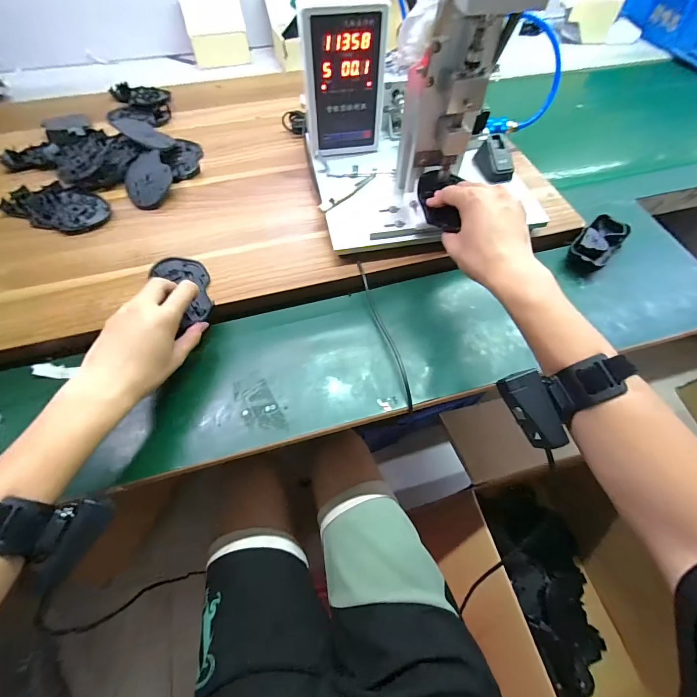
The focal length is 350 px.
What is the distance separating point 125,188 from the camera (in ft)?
1.776

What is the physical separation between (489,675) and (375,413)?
32.8 cm

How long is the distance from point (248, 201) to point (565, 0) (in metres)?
1.005

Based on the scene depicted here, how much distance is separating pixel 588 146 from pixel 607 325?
848 mm

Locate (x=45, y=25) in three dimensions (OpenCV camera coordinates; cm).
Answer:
(-68.2, -72.5, 78.9)

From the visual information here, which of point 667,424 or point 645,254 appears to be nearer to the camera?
point 667,424

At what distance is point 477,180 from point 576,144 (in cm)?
76.2

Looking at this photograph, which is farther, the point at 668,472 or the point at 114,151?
the point at 114,151

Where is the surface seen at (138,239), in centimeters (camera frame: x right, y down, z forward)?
(-29.8, -15.4, 49.7)

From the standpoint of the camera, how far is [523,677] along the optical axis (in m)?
0.555

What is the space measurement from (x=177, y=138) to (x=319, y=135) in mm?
270

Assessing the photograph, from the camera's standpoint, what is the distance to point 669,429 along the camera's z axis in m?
0.272

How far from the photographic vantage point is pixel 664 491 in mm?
263

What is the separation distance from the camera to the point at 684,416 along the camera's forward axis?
1.267 m

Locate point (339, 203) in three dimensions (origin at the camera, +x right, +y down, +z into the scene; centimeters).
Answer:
(-1.3, -20.3, 49.2)

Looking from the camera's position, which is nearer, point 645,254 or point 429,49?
point 429,49

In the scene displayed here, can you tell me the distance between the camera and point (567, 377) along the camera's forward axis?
0.993 ft

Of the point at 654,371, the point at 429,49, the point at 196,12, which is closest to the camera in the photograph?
the point at 429,49

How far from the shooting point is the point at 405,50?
0.346 meters

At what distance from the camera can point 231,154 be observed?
23.81 inches

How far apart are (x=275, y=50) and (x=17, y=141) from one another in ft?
1.899

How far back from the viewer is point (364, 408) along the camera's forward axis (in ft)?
1.327

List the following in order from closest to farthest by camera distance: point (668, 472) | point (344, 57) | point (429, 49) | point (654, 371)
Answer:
point (668, 472), point (429, 49), point (344, 57), point (654, 371)
